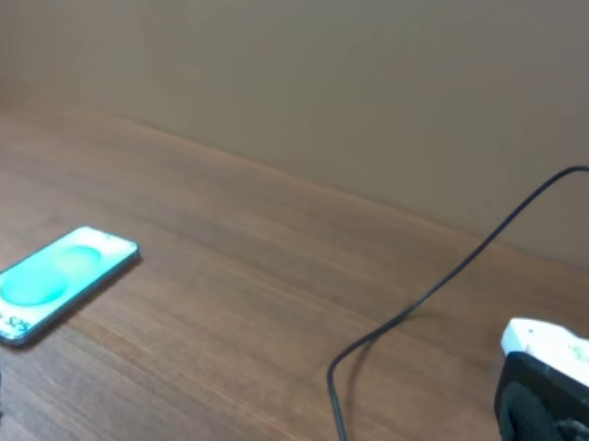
In which direction and by how much should the end effector translate sideways to align with the phone?
Answer:
6.6 in left
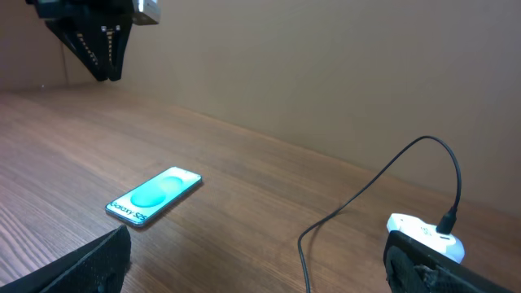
In which direction and by how much should the end effector translate sideways to align with the phone?
Answer:
6.3 in left
